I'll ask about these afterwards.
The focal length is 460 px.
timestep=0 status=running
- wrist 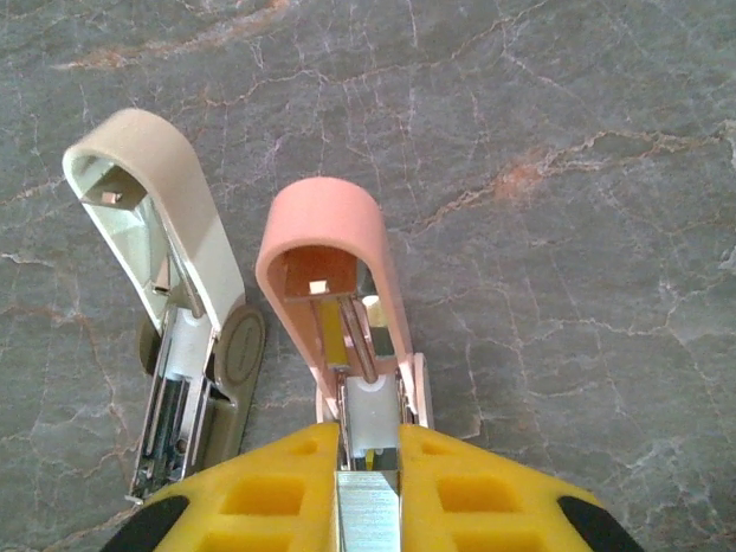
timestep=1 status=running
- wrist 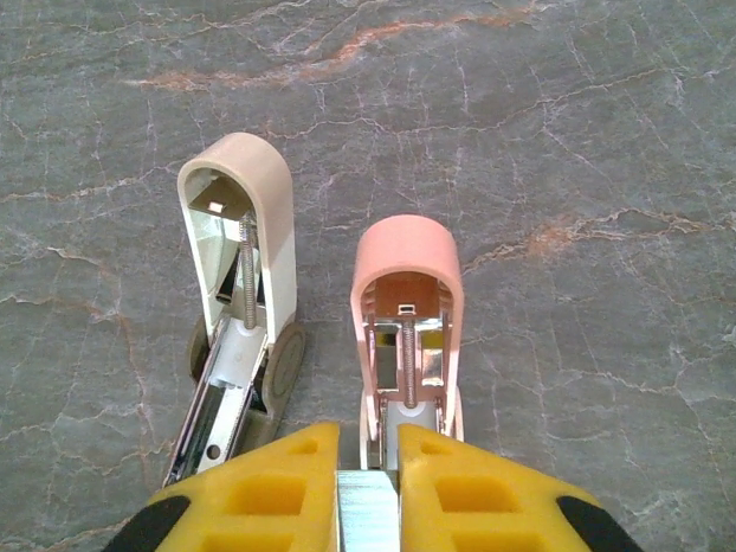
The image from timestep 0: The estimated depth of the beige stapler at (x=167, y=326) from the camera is 0.128 metres.
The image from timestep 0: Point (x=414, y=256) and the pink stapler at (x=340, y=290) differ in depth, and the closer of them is the pink stapler at (x=340, y=290).
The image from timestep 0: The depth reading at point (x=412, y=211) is 0.146 metres.
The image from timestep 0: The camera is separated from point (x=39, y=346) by 0.161 metres.
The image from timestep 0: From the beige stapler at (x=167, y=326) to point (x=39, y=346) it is 0.068 metres.
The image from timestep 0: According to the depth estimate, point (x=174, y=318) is 0.128 metres from the camera.
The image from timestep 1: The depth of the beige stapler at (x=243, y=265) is 0.124 metres.
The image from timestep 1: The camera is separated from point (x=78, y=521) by 0.145 metres.
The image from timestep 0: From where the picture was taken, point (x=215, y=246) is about 0.112 metres away.
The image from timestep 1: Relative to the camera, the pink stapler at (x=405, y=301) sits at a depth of 0.092 metres.
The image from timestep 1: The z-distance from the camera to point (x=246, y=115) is 0.187 metres.
